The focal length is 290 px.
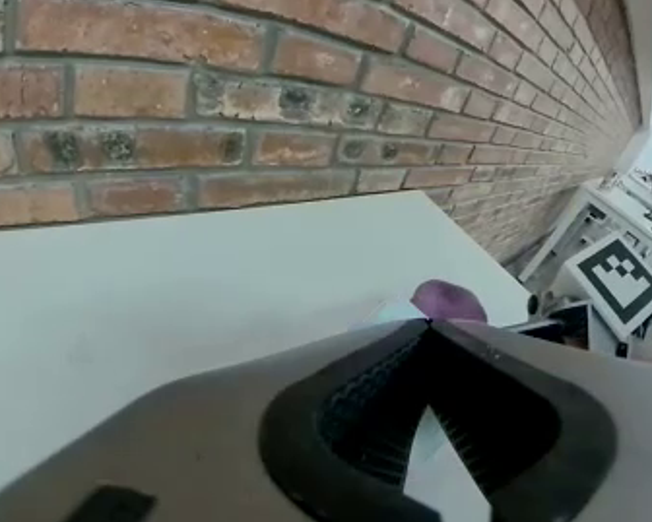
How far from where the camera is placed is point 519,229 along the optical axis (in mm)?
1305

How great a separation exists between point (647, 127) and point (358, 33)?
11.300ft

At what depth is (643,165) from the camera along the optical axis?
184.4 centimetres

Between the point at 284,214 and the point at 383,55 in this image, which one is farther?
the point at 284,214

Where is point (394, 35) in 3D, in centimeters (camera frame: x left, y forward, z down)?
(-7.2, 29.4, -28.4)

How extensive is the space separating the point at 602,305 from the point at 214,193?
16.02 inches

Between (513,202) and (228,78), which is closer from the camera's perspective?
(228,78)

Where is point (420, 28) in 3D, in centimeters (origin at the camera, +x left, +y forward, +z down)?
(-10.8, 29.4, -30.7)

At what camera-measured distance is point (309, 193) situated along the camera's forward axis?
0.445 meters

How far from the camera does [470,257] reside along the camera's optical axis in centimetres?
47.3

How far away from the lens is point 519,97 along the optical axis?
500mm

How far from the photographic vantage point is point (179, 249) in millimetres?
347

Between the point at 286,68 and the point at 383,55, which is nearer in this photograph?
the point at 286,68

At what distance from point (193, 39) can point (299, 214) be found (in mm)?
262

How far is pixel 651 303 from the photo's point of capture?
120mm

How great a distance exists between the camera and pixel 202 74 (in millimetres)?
259

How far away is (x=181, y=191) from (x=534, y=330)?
379 millimetres

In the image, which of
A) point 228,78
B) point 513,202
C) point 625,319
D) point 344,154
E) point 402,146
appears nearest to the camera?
point 625,319

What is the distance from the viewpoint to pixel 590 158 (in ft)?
4.217

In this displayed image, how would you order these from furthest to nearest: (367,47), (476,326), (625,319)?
(367,47) → (625,319) → (476,326)

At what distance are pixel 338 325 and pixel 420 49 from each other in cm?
38.1

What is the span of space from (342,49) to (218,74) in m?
0.144

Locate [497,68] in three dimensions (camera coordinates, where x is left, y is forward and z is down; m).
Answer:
(-0.310, 0.404, -0.358)
